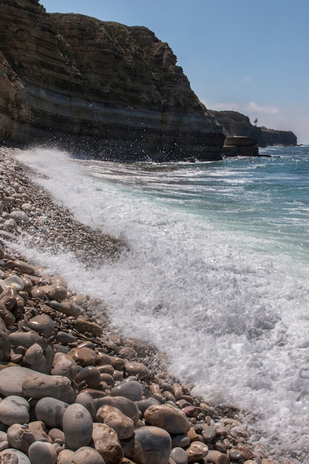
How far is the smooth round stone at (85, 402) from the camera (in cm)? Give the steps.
Endpoints: (77, 394), (96, 412)
Real size ≈ 13.6 cm
Size in the image = sqrt((96 - 77)^2 + (412 - 394)^2) = 26 px
Focal length ≈ 400 px
Depth = focal length * real size / size in the image = 400 * 13.6 / 26 = 209.2 cm
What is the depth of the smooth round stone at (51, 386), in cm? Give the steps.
Endpoints: (22, 384), (74, 390)
Real size ≈ 26.7 cm
Size in the image = sqrt((74 - 22)^2 + (390 - 384)^2) = 52 px
Depth = focal length * real size / size in the image = 400 * 26.7 / 52 = 205.4 cm
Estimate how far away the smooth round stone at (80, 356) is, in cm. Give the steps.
Endpoints: (68, 354), (96, 354)
Real size ≈ 18.4 cm
Size in the image = 96 - 68 = 28 px
Depth = focal length * real size / size in the image = 400 * 18.4 / 28 = 262.9 cm
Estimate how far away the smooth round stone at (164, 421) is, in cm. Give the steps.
Endpoints: (146, 409), (190, 429)
Real size ≈ 28.0 cm
Size in the image = sqrt((190 - 146)^2 + (429 - 409)^2) = 48 px
Depth = focal length * real size / size in the image = 400 * 28.0 / 48 = 233.3 cm
